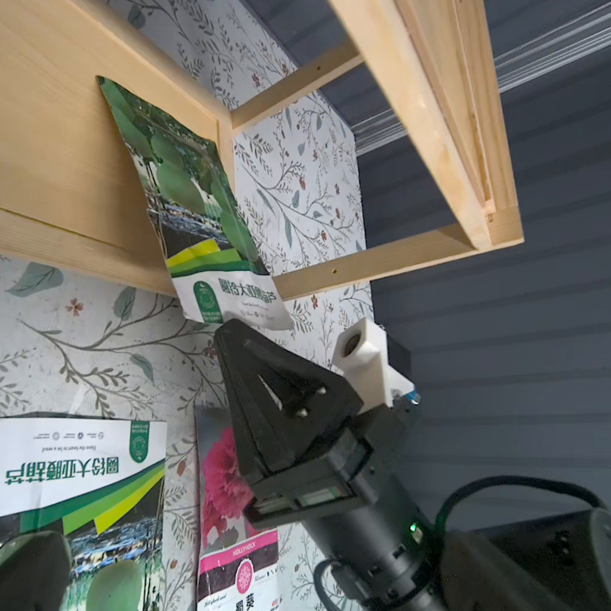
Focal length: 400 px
**Question:** What is the fingertip distance to the seed bag @ column 191, row 197?
**Answer:** 22.4 centimeters

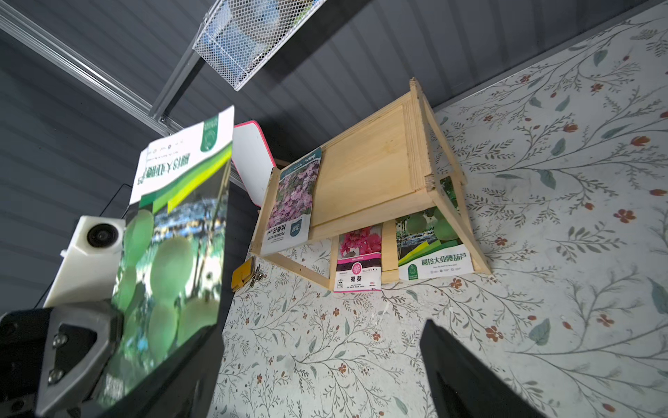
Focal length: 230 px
**Question:** What is the fingertip distance to the seed bag @ column 177, row 234?
**Answer:** 11.6 centimeters

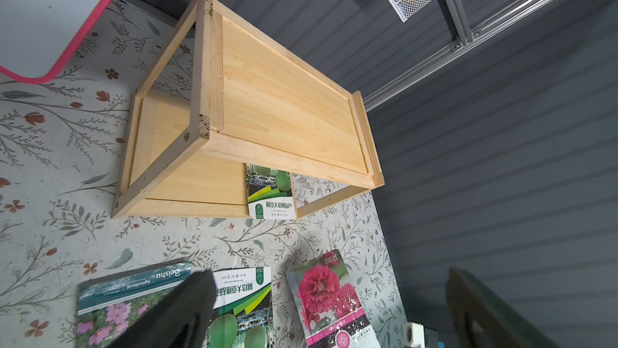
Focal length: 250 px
**Question:** What is the fingertip distance to the green seed bag @ column 270, row 193?
**Answer:** 39.6 centimeters

